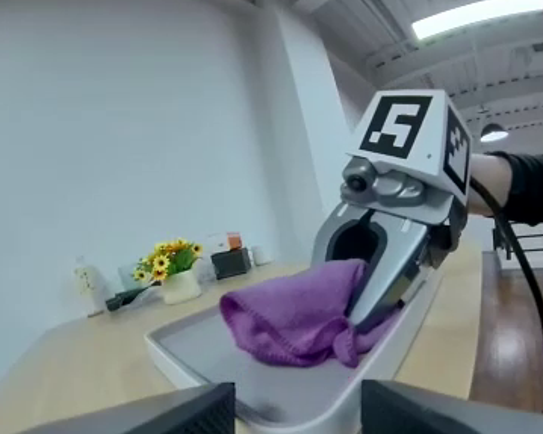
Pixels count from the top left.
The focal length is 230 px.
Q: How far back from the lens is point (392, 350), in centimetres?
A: 10.6 centimetres
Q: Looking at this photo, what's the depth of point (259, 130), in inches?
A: 56.1 inches
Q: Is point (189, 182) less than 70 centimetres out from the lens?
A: no
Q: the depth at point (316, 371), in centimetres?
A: 13.0 centimetres
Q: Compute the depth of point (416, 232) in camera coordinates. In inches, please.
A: 5.9 inches
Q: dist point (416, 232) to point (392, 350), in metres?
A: 0.088 metres
